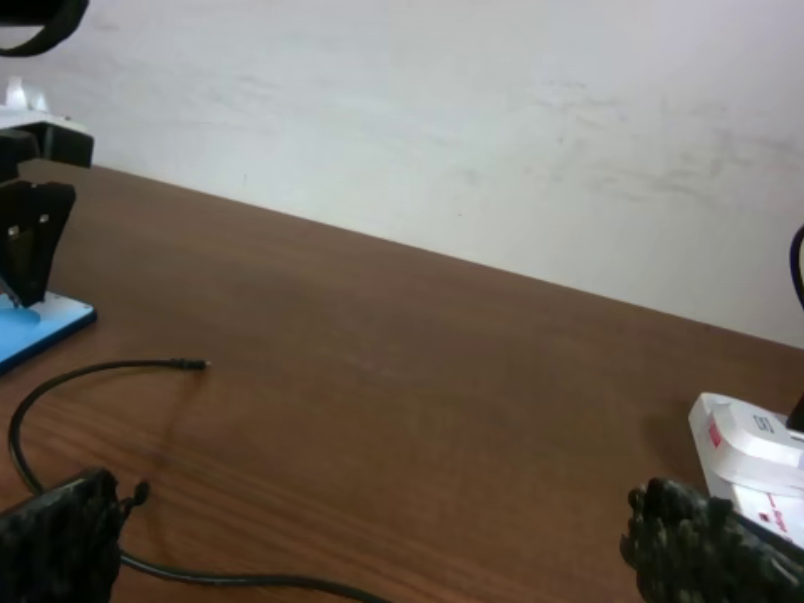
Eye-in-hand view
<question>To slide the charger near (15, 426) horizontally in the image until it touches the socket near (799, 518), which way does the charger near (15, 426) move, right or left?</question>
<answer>right</answer>
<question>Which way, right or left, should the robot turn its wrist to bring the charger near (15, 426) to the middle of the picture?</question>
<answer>left</answer>
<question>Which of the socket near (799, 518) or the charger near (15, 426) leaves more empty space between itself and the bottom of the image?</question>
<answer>the charger</answer>
